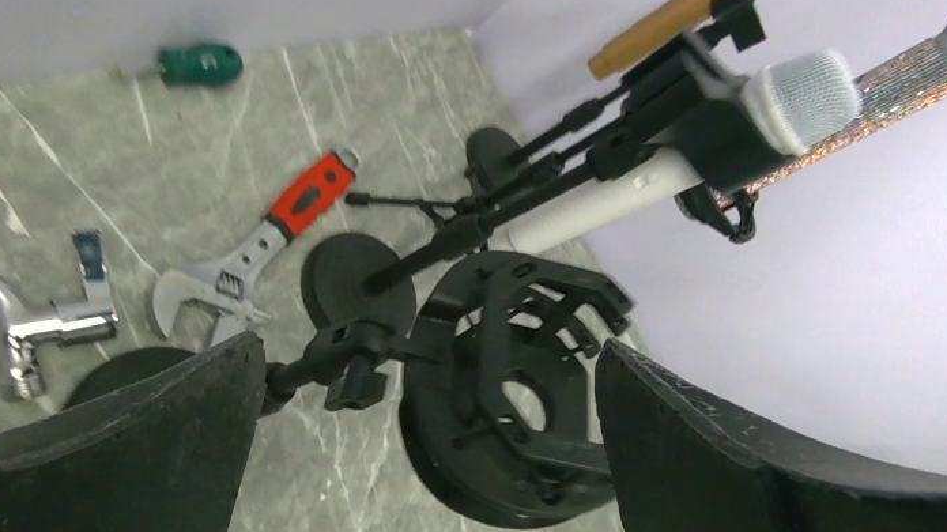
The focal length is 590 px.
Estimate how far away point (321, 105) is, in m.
0.556
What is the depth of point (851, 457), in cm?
7.8
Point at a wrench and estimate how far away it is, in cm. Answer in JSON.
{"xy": [266, 255], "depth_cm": 44.4}
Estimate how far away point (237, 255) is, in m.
0.427
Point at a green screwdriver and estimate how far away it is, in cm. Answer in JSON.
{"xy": [197, 61], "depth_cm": 44.1}
